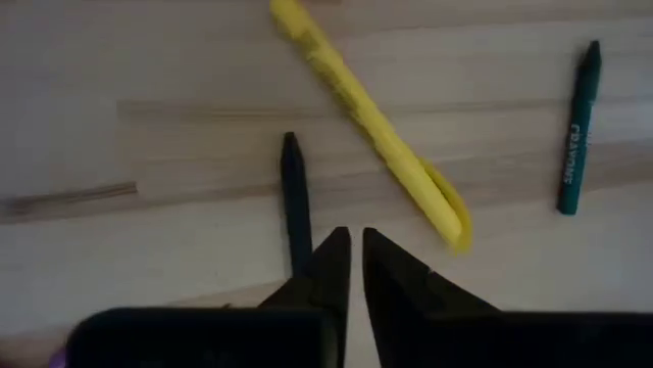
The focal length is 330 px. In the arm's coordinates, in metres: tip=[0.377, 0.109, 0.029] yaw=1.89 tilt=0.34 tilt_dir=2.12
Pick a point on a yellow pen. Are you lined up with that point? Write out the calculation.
Yellow pen: pixel (384, 136)
Going straight down, the gripper lands at: (323, 208)
Error right in the picture ≈ 0.023 m
Error up in the picture ≈ 0.031 m
Picture right, in the arm's axes = (cos(yaw), sin(yaw)) = (cos(1.89), sin(1.89)) = (-0.314, 0.949)
Picture up, in the arm's axes = (-sin(yaw), cos(yaw)) = (-0.949, -0.314)
Move = error right * picture right + error up * picture up = 0.023 * (-0.314, 0.949) + 0.031 * (-0.949, -0.314) = (-0.037, 0.012) m
New position = tip + move = (0.377, 0.109) + (-0.037, 0.012) = (0.340, 0.121) m
Length of the move = sqrt((-0.037)^2 + 0.012^2) = 0.039 m
Lined up (within 0.02 m)? 0.039 >= 0.02, so no
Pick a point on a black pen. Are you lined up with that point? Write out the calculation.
Black pen: pixel (296, 199)
Going straight down, the gripper lands at: (323, 208)
Error right in the picture ≈ -0.013 m
Error up in the picture ≈ 0.006 m
Picture right, in the arm's axes = (cos(yaw), sin(yaw)) = (cos(1.89), sin(1.89)) = (-0.314, 0.949)
Picture up, in the arm's axes = (-sin(yaw), cos(yaw)) = (-0.949, -0.314)
Move = error right * picture right + error up * picture up = -0.013 * (-0.314, 0.949) + 0.006 * (-0.949, -0.314) = (-0.002, -0.014) m
New position = tip + move = (0.377, 0.109) + (-0.002, -0.014) = (0.375, 0.095) m
Length of the move = sqrt((-0.002)^2 + (-0.014)^2) = 0.014 m
Lined up (within 0.02 m)? 0.014 < 0.02, so yes
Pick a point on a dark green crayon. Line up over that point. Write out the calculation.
Dark green crayon: pixel (576, 129)
Going straight down, the gripper lands at: (323, 208)
Error right in the picture ≈ 0.131 m
Error up in the picture ≈ 0.031 m
Picture right, in the arm's axes = (cos(yaw), sin(yaw)) = (cos(1.89), sin(1.89)) = (-0.314, 0.949)
Picture up, in the arm's axes = (-sin(yaw), cos(yaw)) = (-0.949, -0.314)
Move = error right * picture right + error up * picture up = 0.131 * (-0.314, 0.949) + 0.031 * (-0.949, -0.314) = (-0.071, 0.115) m
New position = tip + move = (0.377, 0.109) + (-0.071, 0.115) = (0.306, 0.224) m
Length of the move = sqrt((-0.071)^2 + 0.115^2) = 0.135 m
Lined up already (within 0.02 m)? 0.135 >= 0.02, so no
